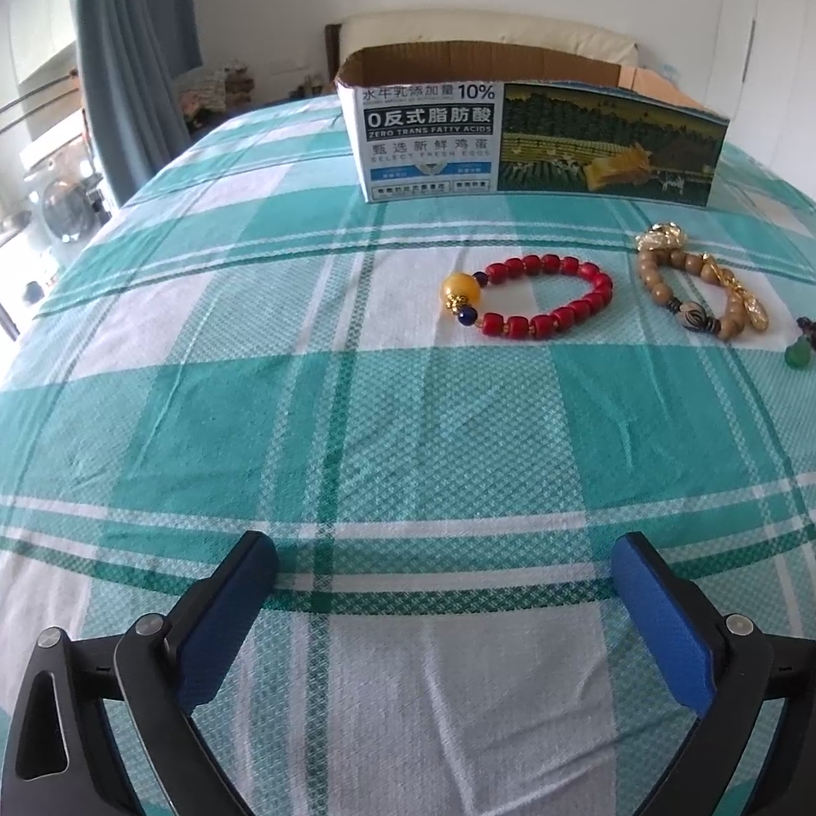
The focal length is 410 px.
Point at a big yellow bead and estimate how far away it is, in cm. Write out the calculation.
Location: (458, 283)
Edges: (440, 290), (480, 287)
Apparent span = sqrt((480 - 440)**2 + (290 - 287)**2) = 40 px
Actual span ~ 1.6 cm
Distance from the camera = focal length * actual span / apparent span = 410 * 1.6 / 40 = 16.4 cm
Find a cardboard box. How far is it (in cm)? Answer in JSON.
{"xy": [439, 117], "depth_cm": 19.3}
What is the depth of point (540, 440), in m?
0.134
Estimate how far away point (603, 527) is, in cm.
11.6
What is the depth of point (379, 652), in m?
0.096
